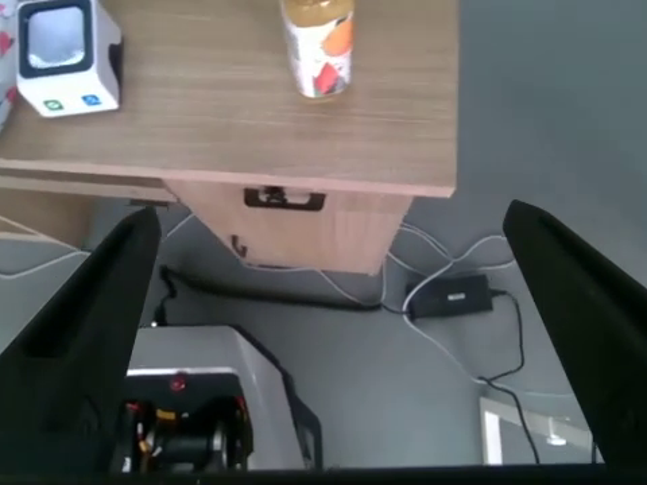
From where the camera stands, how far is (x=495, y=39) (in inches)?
55.70

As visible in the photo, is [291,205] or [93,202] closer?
[291,205]

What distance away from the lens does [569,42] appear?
1406 millimetres

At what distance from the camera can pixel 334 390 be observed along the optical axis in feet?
3.810

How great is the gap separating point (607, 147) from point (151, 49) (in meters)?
1.295

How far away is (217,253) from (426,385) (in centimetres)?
66.5

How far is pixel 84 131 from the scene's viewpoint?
0.499 meters

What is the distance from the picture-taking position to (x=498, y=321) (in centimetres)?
121.2

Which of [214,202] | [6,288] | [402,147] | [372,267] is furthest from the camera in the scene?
[6,288]

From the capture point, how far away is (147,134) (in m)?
0.497

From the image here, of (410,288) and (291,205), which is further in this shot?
(410,288)

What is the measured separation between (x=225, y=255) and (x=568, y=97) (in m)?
1.119

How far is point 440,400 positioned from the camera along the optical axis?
3.783 feet

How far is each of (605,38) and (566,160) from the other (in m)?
0.442

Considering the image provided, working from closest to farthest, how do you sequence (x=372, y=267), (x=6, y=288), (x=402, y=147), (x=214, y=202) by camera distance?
(x=402, y=147), (x=214, y=202), (x=372, y=267), (x=6, y=288)

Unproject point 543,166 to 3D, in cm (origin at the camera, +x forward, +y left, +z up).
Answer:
(130.5, -63.0, 21.9)

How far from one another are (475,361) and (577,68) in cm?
94.5

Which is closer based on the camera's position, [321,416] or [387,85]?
[387,85]

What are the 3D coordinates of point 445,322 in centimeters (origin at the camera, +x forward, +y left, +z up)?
(120.9, -32.5, -21.6)

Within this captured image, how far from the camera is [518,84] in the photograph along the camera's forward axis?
1.375m

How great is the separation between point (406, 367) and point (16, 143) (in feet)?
3.270

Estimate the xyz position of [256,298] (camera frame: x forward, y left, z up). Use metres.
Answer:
(1.207, 0.187, -0.154)

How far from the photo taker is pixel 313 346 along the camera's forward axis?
118.8 centimetres
